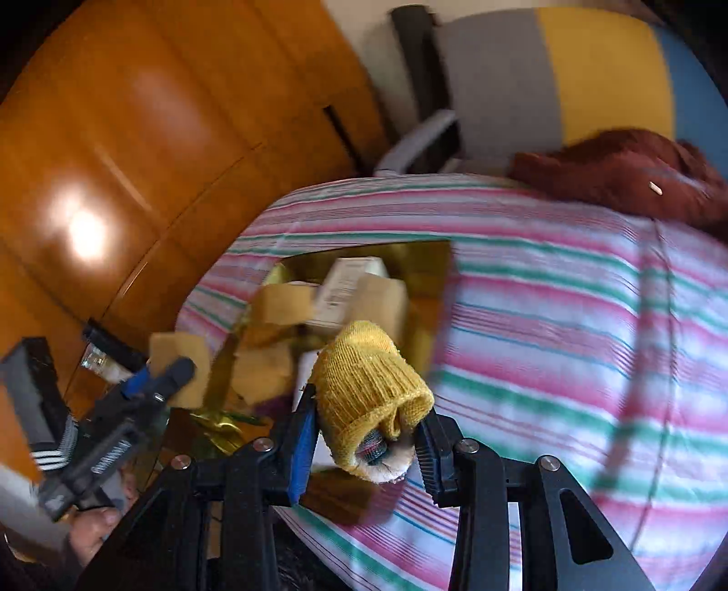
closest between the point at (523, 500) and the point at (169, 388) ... the point at (523, 500)
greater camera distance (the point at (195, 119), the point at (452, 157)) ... the point at (452, 157)
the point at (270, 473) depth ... 6.8 centimeters
